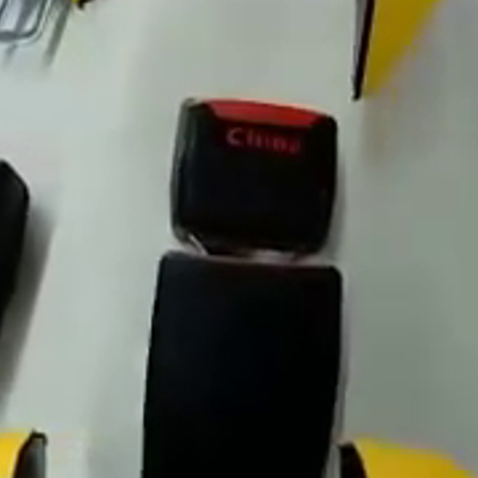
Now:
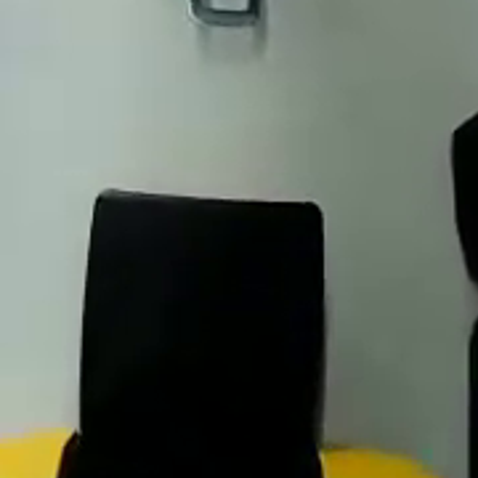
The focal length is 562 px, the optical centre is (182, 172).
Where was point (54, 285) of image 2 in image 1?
out of view
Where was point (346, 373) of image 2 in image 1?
[49, 297]
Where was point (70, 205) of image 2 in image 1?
out of view
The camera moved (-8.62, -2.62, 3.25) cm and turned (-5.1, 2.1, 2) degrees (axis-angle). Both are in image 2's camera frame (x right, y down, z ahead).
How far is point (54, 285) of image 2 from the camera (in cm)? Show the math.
Match in image 1: out of view, so can't triangulate
Depth: about 13.7 cm
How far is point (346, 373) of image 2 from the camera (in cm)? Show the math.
Match in image 1: (49, 297)
Lens distortion: too large to triangulate
Depth: about 13.1 cm
